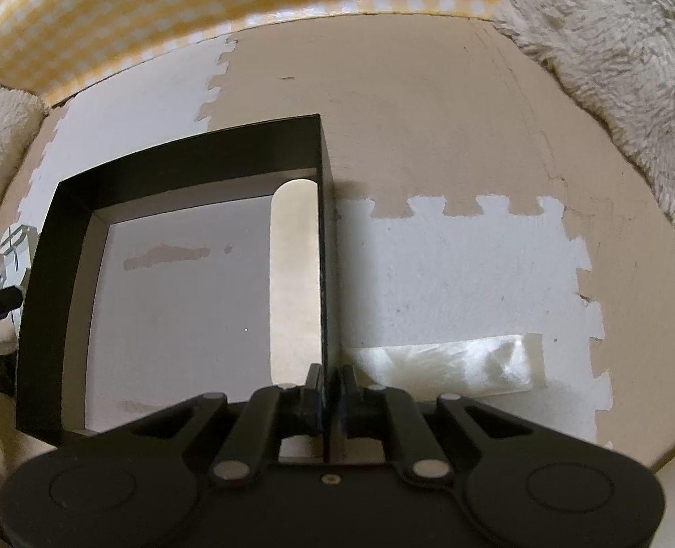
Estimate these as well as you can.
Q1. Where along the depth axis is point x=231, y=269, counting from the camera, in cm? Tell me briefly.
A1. Around 21 centimeters.

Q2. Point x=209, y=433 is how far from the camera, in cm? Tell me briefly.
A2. About 7 centimeters.

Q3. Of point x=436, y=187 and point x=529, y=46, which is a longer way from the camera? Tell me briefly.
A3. That's point x=529, y=46.

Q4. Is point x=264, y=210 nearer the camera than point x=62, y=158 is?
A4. Yes

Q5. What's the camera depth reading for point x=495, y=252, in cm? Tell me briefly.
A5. Somewhere near 20 centimeters.

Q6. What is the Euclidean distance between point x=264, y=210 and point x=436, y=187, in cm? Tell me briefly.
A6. 12 centimeters or so.

